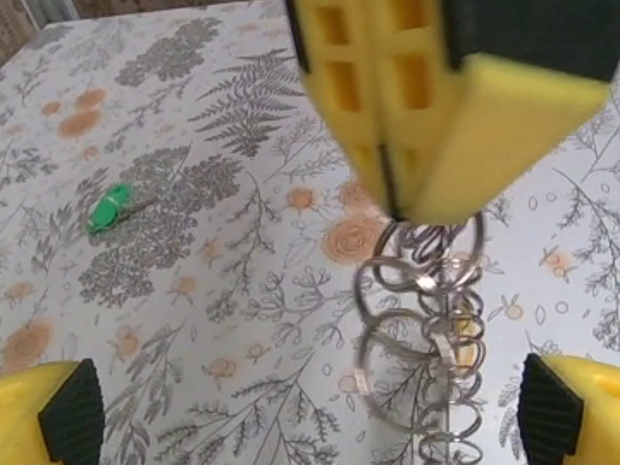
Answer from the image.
(1) What's the lateral misalignment of the green-headed key seen at [107, 207] relative to the jaws? Answer in cm. Round it. Just the number. Use signs: + is right.
Solution: -14
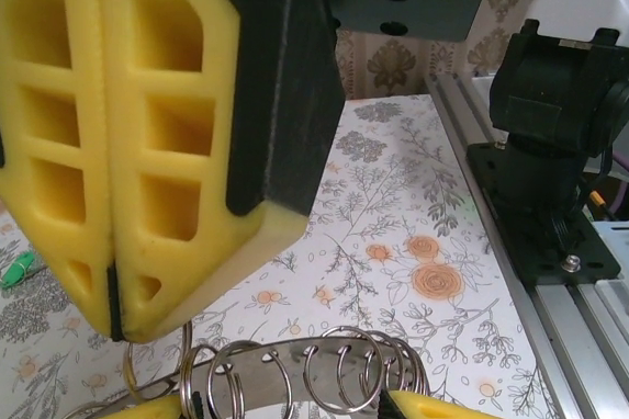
(2) What's the lateral misalignment of the green-headed key seen at [19, 271] relative to the jaws? Answer in cm. Round it. Just the number. Positive means right.
Solution: -25
